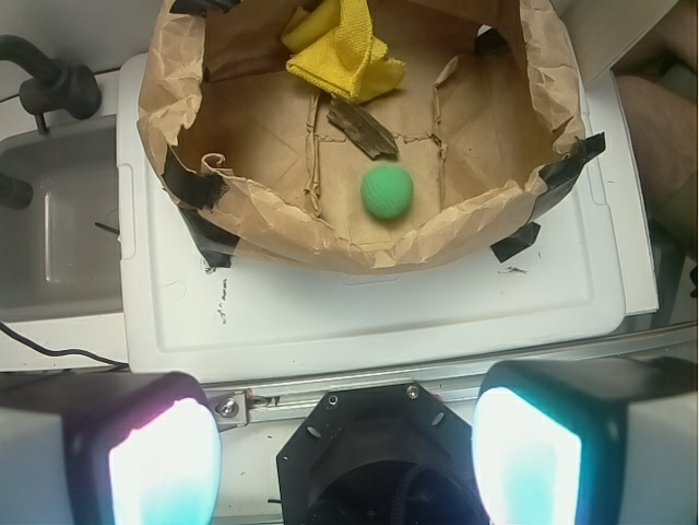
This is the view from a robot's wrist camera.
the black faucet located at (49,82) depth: 28.6 cm.
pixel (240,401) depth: 27.7 cm.
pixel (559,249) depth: 28.7 cm.
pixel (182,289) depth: 29.3 cm.
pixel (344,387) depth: 28.0 cm.
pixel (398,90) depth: 30.4 cm.
